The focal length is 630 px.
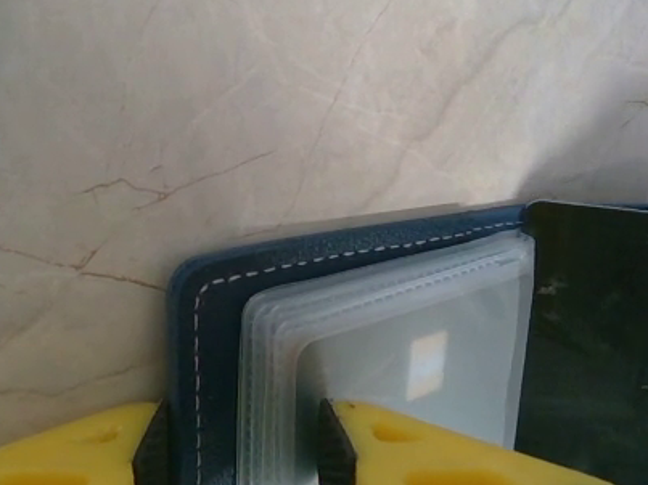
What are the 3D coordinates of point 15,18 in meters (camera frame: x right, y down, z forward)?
(-0.034, -0.025, 0.064)

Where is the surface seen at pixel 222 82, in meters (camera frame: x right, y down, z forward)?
(-0.013, -0.021, 0.081)

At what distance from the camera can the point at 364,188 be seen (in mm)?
102

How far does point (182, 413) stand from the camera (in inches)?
3.46

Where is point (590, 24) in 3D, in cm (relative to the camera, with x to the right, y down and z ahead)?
(5.0, -4.1, 12.2)

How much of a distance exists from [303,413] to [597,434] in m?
0.062

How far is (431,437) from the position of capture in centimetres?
7.9

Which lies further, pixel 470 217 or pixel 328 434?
pixel 470 217

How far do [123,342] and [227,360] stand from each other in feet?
0.048

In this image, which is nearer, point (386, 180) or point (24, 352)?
point (24, 352)

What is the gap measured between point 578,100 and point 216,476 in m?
0.095

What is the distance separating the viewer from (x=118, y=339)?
0.276 feet

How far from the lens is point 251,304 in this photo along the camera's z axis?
0.289ft

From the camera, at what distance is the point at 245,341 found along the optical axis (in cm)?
8.9

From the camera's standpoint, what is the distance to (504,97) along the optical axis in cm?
11.4

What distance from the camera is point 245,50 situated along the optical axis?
0.082 meters

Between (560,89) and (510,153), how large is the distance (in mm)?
16

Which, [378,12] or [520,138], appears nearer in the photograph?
[378,12]

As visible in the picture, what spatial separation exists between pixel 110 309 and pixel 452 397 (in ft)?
0.206

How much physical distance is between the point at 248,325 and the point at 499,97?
0.061 meters

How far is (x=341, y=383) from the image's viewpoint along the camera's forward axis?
9.7 cm
